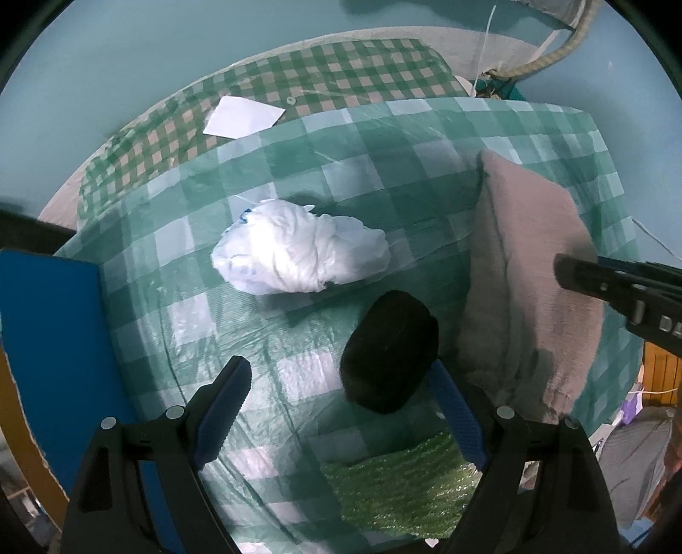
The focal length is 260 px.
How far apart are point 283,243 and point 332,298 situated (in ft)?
0.189

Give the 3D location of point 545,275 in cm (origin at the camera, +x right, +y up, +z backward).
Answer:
(12.6, 0.7, -12.3)

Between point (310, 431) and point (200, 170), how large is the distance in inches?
8.25

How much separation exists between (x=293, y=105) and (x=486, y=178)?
548 millimetres

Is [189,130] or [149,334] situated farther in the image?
[189,130]

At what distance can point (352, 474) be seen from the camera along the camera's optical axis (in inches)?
5.87

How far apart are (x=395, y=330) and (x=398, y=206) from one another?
0.091 meters

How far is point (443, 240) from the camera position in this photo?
169 mm

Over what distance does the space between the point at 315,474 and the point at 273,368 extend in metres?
0.091

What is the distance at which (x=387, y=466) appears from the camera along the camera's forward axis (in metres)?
0.144

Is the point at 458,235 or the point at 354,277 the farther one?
the point at 458,235

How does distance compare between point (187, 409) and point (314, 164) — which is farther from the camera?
point (314, 164)

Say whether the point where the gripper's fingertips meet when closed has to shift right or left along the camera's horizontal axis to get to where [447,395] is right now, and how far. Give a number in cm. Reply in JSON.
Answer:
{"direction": "right", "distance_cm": 4.4}

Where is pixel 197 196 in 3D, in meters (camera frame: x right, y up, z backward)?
(-0.106, 0.068, -0.166)

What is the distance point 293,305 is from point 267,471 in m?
0.133

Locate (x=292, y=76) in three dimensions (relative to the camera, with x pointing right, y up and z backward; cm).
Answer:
(-11.9, 53.7, -49.9)

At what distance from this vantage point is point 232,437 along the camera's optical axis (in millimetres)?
160

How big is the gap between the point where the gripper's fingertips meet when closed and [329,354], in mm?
36

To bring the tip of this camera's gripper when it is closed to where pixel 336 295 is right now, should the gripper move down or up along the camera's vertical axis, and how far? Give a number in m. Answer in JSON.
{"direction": "up", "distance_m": 0.029}

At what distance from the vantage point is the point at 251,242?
0.394ft

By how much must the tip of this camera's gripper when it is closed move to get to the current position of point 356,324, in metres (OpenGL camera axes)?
(0.011, 0.010, -0.035)

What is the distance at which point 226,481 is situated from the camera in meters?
0.158

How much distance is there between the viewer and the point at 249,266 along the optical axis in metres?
0.123

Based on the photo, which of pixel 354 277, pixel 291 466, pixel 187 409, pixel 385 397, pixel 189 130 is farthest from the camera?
pixel 189 130

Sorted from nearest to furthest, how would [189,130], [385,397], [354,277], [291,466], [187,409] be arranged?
[187,409]
[385,397]
[354,277]
[291,466]
[189,130]

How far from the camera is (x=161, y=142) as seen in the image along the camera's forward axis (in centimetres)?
51.1

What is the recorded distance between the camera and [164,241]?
165 mm
